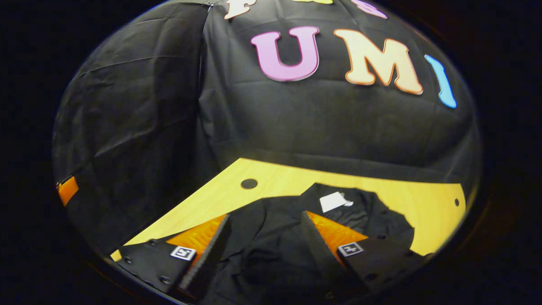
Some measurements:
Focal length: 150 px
For this image, determine the depth of the spot at pixel (186, 133).
a. 39.3 cm b. 176.3 cm c. 106.9 cm d. 64.8 cm
d. 64.8 cm

What's the camera depth reading for the spot at pixel (296, 135)?
a. 64.5 cm b. 133.7 cm
a. 64.5 cm

Next: depth of the spot at pixel (268, 136) minus depth of the spot at pixel (151, 132).
a. 37.7 cm b. 59.5 cm c. 23.8 cm d. 94.0 cm
c. 23.8 cm

Find the real distance, not the image one, between the spot at pixel (186, 133) and the spot at pixel (329, 185).
a. 33.3 cm b. 67.6 cm
b. 67.6 cm

The spot at pixel (329, 185) or the spot at pixel (234, 185), farther from camera?
a. the spot at pixel (234, 185) b. the spot at pixel (329, 185)
a. the spot at pixel (234, 185)

Judging from the image, how far is the spot at pixel (296, 135) from the spot at pixel (201, 143)?
a. 104.0 cm b. 49.9 cm
b. 49.9 cm

what is distance between the spot at pixel (268, 136) and the spot at pixel (151, 132)
a. 54.3 cm b. 206.5 cm c. 84.7 cm d. 132.3 cm
a. 54.3 cm

What's the z-distance of the spot at pixel (201, 143) from the camera?
a. 73.9 cm b. 15.7 cm c. 34.1 cm d. 160.5 cm
a. 73.9 cm

